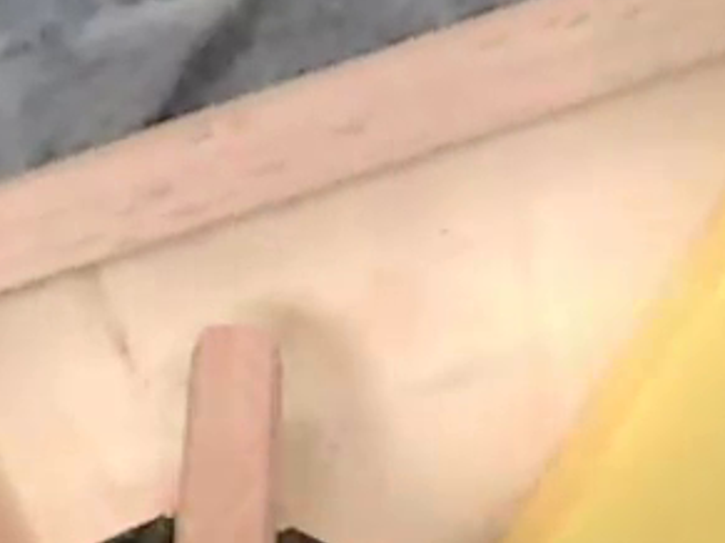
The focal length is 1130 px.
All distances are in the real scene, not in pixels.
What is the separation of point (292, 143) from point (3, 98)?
0.101 ft

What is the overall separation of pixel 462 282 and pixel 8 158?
0.052 meters

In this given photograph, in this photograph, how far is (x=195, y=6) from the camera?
0.118m

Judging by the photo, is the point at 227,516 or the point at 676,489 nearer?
the point at 227,516

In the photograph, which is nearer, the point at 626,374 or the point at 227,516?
the point at 227,516

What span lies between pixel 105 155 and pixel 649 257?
6.1 cm

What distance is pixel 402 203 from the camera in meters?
0.126

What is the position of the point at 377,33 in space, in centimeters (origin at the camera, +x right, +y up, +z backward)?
(0.1, 2.5, -12.1)

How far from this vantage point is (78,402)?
0.128 meters

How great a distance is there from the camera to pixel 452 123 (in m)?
0.120

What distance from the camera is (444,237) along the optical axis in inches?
5.03

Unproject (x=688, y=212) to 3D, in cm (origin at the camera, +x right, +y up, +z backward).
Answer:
(3.6, 0.6, -13.0)

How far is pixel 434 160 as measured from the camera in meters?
0.125

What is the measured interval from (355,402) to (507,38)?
4.4 cm

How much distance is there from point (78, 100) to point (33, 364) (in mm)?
30

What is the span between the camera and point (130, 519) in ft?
0.434

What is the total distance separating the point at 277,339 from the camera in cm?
12.9

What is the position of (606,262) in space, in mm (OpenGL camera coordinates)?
(27, 1, -131)

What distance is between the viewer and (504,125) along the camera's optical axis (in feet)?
0.400
